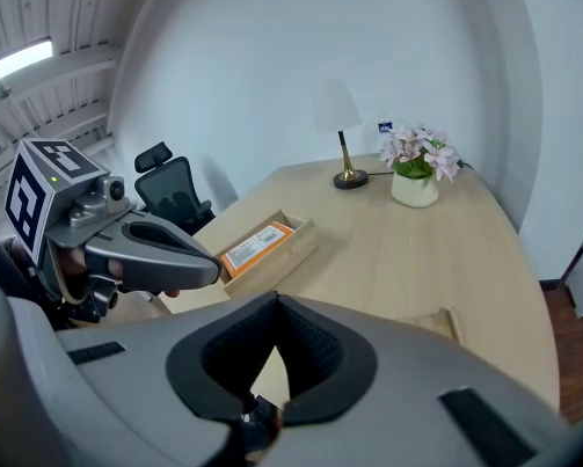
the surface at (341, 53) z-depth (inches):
21
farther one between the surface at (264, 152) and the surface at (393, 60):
surface at (264, 152)
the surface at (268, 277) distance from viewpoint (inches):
13
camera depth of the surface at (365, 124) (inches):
28
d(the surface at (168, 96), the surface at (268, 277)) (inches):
74
